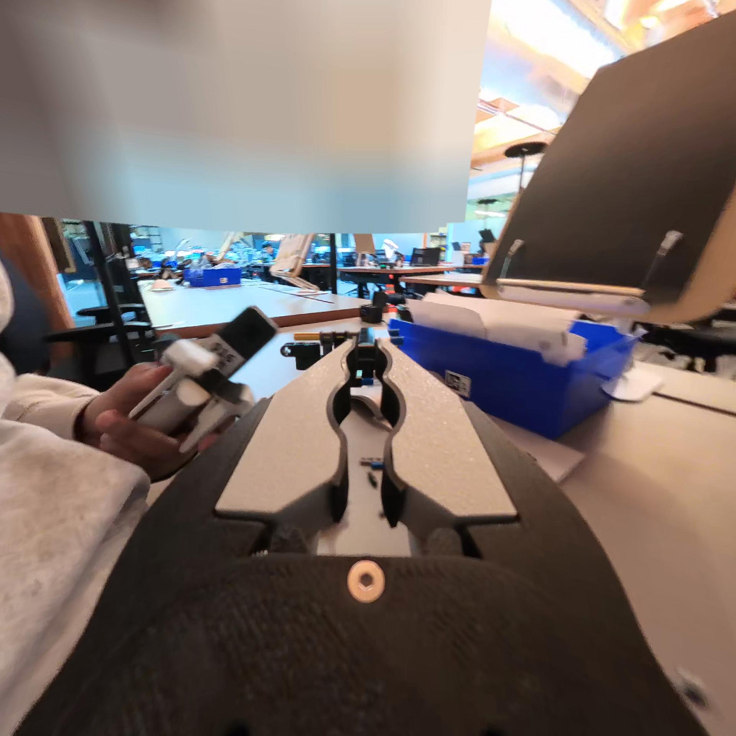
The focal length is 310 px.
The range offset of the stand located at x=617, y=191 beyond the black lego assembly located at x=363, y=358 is 31 cm.
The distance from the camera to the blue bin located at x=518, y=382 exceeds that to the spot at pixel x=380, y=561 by 30 cm.
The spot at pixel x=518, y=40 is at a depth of 283 cm.
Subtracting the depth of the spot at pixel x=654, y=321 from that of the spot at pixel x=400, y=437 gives -30 cm.
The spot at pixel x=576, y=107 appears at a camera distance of 56 cm.
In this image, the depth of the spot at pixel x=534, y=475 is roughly 7 cm.
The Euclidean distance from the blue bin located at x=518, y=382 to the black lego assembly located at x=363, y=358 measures 28 cm.
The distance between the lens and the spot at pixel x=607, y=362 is 36 cm.
